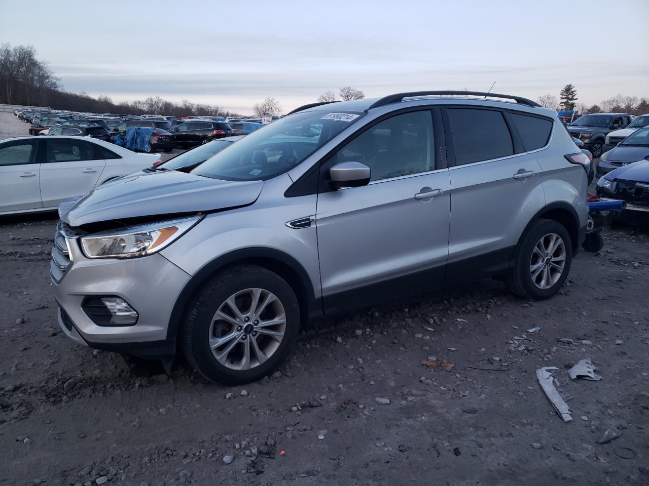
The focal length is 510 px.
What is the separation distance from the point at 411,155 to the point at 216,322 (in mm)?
2028

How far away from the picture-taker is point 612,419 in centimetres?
310

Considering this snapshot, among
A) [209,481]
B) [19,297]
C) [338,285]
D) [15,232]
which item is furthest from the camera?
[15,232]

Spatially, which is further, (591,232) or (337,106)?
(591,232)

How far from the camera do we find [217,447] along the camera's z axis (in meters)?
2.88

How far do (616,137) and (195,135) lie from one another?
20.4 m

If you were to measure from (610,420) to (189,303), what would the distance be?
2702mm

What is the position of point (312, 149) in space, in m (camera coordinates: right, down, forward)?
(-0.09, -0.70, 3.76)

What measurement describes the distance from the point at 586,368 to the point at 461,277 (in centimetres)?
119

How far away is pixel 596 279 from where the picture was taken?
579 cm

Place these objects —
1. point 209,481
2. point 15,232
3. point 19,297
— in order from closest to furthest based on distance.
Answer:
point 209,481, point 19,297, point 15,232

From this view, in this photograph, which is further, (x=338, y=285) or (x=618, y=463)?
(x=338, y=285)

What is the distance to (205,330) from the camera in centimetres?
322

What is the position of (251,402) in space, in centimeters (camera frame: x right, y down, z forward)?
(-48, 105, 332)

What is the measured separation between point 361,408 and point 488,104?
3.00 meters

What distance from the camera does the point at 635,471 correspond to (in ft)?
8.63

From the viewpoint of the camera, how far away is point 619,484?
8.32 feet

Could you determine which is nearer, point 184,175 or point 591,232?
point 184,175

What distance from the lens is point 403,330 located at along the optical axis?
4.41 m

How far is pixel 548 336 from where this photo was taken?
429 cm

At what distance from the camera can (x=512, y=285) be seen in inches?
193

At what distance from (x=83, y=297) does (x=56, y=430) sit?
801 mm

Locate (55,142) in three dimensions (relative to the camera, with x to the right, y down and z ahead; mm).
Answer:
(-4850, -1811, 9117)
